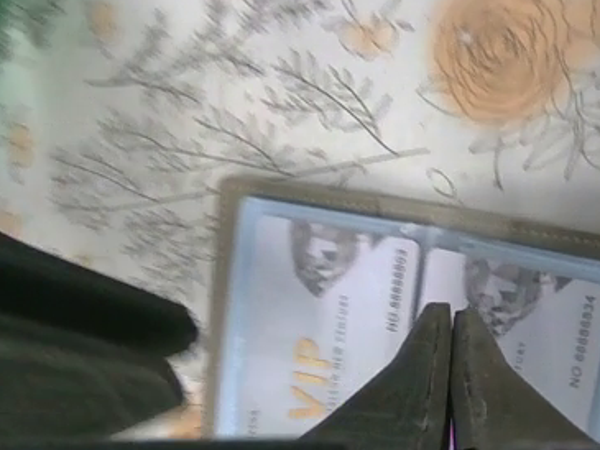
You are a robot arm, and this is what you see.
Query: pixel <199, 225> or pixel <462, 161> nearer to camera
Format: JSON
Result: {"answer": "pixel <462, 161>"}
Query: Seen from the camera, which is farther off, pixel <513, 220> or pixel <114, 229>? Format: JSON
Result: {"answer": "pixel <114, 229>"}
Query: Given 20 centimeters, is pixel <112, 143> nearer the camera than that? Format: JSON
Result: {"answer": false}
